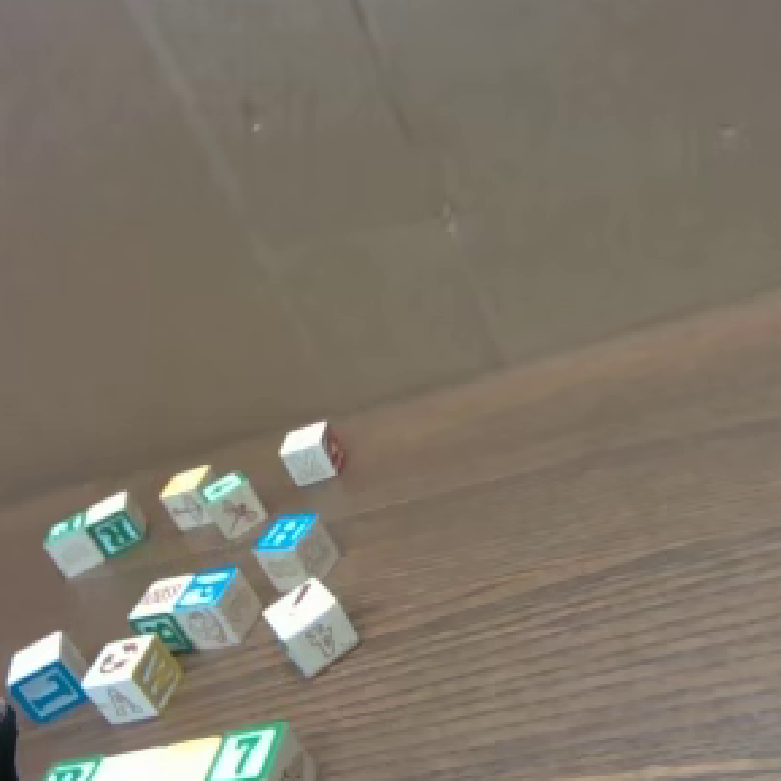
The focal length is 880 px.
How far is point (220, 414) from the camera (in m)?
0.728
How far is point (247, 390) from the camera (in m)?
0.711
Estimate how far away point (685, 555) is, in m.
0.392
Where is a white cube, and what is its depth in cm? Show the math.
Location: (306, 617)
Opposite edges: (289, 592), (334, 660)
Span in the image = sqrt((334 - 289)^2 + (660 - 592)^2) = 82 px
Real span: about 3.9 cm
Distance = focal length * real span / span in the image = 880 * 3.9 / 82 = 41.9 cm
